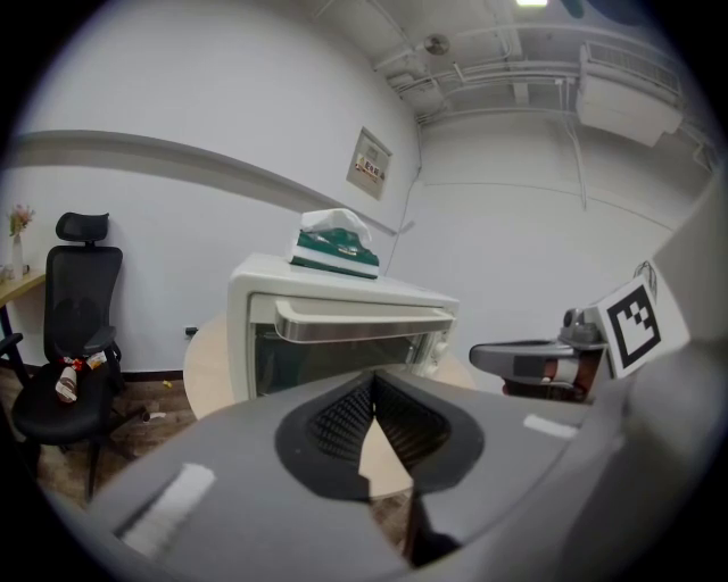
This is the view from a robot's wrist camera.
Distance to the spot at (413, 227) exceeds distance to the spot at (320, 258) by how much in centimetres? Use a full sentence. With the spot at (320, 258) set to zero depth, the spot at (413, 227) sits at 152.7 centimeters.
is the spot at (276, 241) behind the spot at (488, 160) depth-wise
(Y/N) N
is the spot at (385, 257) more distant from the lens than the spot at (346, 211)
(Y/N) Y
Please compute the straight-line distance between the spot at (488, 160) and the spot at (385, 257). In centimetres, please. Use a full sentence. The distance of the spot at (488, 160) from the spot at (385, 257) is about 151.9 centimeters.
Is the spot at (432, 349) in excess of 24 centimeters from the lens? (Y/N) Y
Measure how far the spot at (276, 241) and the spot at (320, 258) are from each other. In centimetres, please. Reply in plain English. Straight-line distance, the spot at (276, 241) to the spot at (320, 258): 104.3 centimeters.
